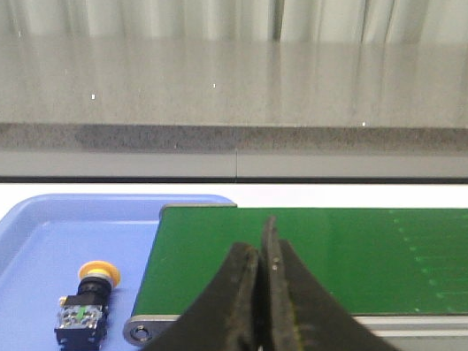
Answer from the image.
Q1. Determine how far the end effector tips are from the green conveyor belt at 347,255. In cm, please.
A1. 28.2 centimeters

Q2. Say whether the blue tray at 14,241 is less than 100 centimeters from the pincer tips. True or false?
A2. true

Q3. Along the gripper's pointing direction, would the button at 85,306 lie beyond a 15 centimeters advance? True or false?
A3. true

Q4. what in-plane offset gets the end effector aligned with the button at 85,306 in the wrist cam view
In cm, please.
A4. left by 14.3 centimeters, down by 16.5 centimeters

